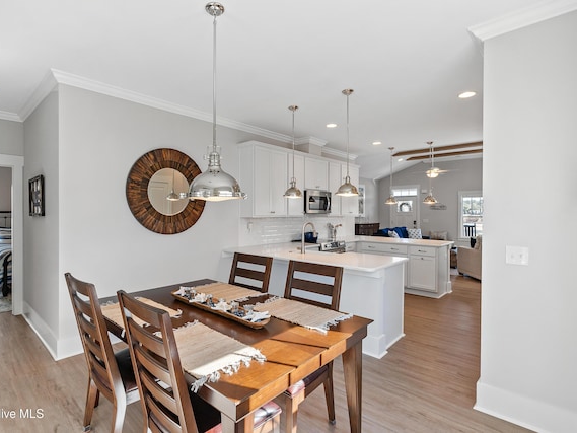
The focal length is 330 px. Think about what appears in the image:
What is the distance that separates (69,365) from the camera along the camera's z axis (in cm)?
284

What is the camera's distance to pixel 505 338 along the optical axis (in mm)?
2208

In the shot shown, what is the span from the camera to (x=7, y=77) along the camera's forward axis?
293 cm

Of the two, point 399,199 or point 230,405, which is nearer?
point 230,405

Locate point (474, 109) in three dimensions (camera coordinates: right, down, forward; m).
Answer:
(2.27, -1.32, 4.08)

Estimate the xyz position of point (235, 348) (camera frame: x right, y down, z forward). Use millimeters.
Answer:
(-248, 617, 1518)

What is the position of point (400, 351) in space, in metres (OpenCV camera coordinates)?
(1.10, 1.34, 3.28)

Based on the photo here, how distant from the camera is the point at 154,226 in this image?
3.59 meters

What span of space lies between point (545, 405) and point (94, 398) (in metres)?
2.77

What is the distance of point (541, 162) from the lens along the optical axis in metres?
2.07

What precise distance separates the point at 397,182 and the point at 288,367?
420 inches

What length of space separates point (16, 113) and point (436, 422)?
5.36 metres

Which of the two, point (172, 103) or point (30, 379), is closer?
point (30, 379)

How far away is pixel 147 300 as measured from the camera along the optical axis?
7.33ft

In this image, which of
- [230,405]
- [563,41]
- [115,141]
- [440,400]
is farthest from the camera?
[115,141]

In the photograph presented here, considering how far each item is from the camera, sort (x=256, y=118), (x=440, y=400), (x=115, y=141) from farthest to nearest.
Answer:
(x=256, y=118) → (x=115, y=141) → (x=440, y=400)

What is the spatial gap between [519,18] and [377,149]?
4521 millimetres

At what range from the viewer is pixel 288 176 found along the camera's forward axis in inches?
197

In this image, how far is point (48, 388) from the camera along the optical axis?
2470mm

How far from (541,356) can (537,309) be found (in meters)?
0.29

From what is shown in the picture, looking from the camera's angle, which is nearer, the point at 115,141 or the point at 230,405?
the point at 230,405

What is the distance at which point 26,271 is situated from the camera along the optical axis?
4.04 meters

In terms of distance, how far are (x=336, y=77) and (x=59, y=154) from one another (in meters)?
2.64
